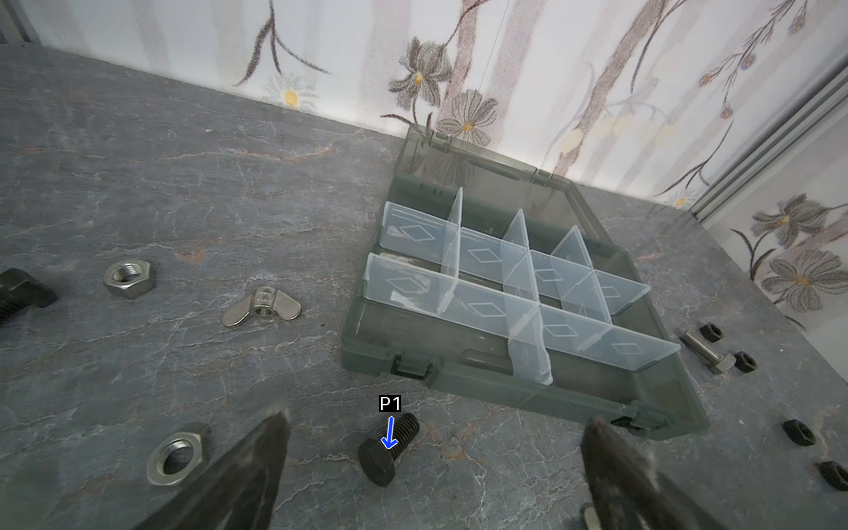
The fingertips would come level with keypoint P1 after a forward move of 0.06 m.
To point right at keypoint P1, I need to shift 0.03 m to the left and 0.09 m down.
